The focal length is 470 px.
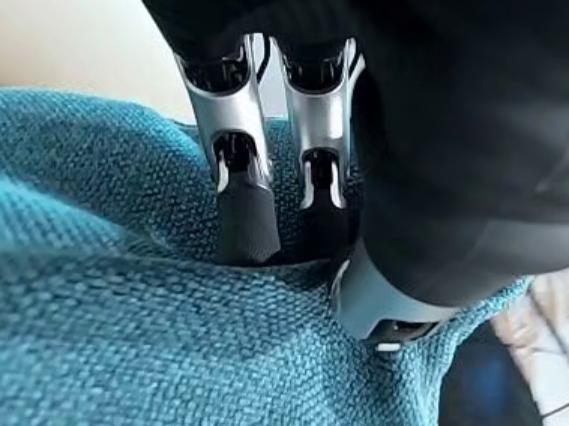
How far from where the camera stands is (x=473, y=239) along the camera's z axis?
0.070 m

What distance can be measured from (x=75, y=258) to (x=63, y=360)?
0.89 inches

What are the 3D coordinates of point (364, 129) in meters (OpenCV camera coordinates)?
(0.012, -0.013, 0.074)

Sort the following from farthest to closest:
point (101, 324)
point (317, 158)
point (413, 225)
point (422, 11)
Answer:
point (317, 158)
point (101, 324)
point (413, 225)
point (422, 11)

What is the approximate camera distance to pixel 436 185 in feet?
0.216

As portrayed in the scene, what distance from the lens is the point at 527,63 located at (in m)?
0.049

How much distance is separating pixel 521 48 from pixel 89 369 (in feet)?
0.313

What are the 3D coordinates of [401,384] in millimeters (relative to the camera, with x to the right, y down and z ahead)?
(33, 49, 126)

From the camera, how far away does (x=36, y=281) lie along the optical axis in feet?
0.341

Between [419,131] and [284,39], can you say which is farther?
[284,39]

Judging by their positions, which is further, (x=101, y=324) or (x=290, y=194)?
(x=290, y=194)

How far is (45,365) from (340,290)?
0.209 ft

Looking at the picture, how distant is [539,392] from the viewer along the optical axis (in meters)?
0.519

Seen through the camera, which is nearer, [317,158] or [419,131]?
[419,131]

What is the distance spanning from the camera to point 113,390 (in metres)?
0.099

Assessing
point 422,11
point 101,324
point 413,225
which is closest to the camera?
point 422,11

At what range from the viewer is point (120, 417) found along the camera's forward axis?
9.7cm

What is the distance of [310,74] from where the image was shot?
133mm

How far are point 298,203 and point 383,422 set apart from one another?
3.02 inches

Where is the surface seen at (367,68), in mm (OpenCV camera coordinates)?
(12, -20, 69)

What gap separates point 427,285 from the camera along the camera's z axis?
0.275 feet

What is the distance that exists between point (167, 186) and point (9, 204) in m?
0.043

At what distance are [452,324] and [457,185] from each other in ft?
0.268
